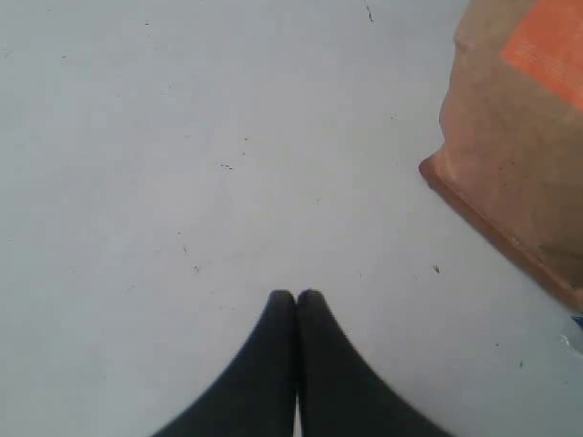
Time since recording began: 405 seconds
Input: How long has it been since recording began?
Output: It has been 405 seconds since recording began.
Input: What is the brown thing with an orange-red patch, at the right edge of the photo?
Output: Possibly a paper bag or packet
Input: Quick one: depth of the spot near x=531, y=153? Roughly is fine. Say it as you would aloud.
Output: Twenty-three centimetres
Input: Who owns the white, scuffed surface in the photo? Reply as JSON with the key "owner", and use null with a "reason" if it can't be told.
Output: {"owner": null, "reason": "The photo doesn't show who owns the surface."}
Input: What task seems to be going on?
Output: Unclear; perhaps reaching toward an item
